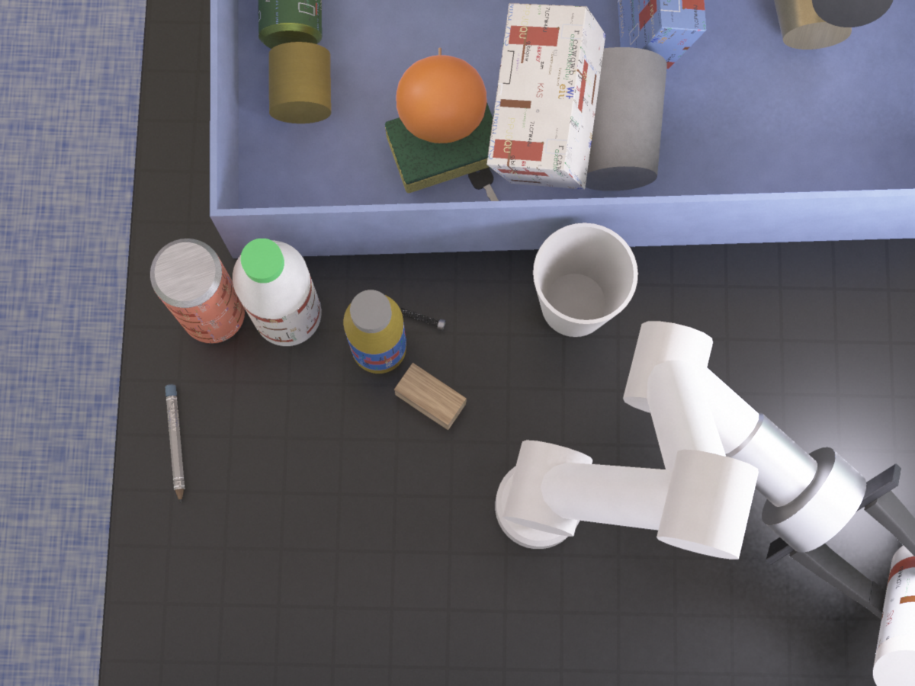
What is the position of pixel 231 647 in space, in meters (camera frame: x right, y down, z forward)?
(-0.178, 0.240, 1.167)

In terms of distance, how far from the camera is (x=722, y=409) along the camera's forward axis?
104.5 centimetres

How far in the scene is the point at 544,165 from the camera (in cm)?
110.5

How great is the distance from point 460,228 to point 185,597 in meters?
0.365

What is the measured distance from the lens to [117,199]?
2106 mm

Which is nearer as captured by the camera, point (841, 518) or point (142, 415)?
point (841, 518)

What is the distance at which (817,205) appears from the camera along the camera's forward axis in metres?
1.139

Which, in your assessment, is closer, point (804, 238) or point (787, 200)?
point (787, 200)

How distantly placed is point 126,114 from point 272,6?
967 mm

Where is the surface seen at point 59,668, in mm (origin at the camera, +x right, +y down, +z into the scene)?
(-529, 434, 1970)

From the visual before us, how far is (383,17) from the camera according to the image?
1.275 meters

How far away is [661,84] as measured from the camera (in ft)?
3.920

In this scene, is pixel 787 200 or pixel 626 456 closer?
pixel 787 200

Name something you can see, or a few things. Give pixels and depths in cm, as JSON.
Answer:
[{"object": "cylinder", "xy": [300, 82], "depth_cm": 120.8}, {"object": "box", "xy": [547, 95], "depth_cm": 111.0}]

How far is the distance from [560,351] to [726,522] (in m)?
0.338

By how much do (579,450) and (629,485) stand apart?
235mm

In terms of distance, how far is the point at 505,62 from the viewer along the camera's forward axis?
1123 mm

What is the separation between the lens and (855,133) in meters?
1.255
